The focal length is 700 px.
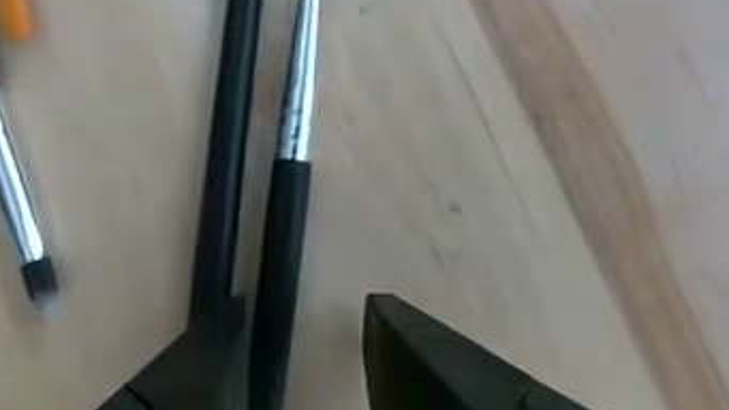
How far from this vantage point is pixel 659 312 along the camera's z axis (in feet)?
0.398

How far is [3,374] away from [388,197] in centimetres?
7.4

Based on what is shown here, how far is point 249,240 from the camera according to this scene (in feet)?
0.381

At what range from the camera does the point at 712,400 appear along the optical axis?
121mm

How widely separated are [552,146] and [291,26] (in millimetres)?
47

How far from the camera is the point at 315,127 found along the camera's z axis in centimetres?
11.8

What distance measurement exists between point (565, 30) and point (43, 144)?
3.55 inches

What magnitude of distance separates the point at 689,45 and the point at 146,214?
0.093m

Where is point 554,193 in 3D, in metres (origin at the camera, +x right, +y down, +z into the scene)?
(0.030, -0.002, 0.121)

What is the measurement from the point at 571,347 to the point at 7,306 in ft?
0.316

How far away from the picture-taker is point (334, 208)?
0.118 metres

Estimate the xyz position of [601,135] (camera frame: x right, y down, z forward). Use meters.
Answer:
(0.038, -0.011, 0.121)

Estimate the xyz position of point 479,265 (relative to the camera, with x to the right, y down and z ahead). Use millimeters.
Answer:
(18, 10, 120)

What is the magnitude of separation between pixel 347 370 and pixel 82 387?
4.6 cm

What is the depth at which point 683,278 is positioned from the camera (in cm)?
12.1

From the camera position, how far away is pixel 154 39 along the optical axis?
11.7 cm

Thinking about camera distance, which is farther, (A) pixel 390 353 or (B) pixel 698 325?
(B) pixel 698 325

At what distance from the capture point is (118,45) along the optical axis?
0.382ft

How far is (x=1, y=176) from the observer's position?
11.0cm
